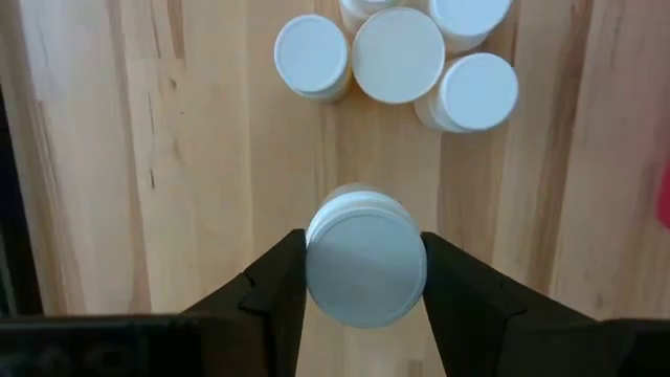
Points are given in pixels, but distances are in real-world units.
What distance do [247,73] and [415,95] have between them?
4.95 inches

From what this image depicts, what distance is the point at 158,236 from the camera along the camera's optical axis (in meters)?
0.262

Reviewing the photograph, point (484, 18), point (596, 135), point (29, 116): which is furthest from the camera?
point (29, 116)

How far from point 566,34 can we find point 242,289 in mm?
253

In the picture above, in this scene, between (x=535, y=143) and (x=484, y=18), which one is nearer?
(x=484, y=18)

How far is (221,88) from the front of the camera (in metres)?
0.237

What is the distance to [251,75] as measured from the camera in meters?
0.234

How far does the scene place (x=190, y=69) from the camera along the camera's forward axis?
0.773 ft

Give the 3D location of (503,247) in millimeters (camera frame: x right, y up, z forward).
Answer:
(121, -41, 246)

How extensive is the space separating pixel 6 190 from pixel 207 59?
187 millimetres

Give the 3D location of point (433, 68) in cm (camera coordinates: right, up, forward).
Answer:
(4.6, 5.9, 16.2)

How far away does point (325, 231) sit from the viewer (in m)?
0.096

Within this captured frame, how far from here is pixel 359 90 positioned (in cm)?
23.1

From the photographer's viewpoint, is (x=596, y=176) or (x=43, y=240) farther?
(x=43, y=240)

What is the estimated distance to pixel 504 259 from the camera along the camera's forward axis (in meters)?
0.247

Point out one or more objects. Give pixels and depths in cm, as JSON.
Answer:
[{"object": "pill bottle", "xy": [365, 257], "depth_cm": 9.6}]

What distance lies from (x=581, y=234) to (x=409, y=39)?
19.1 centimetres

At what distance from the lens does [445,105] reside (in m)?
0.163
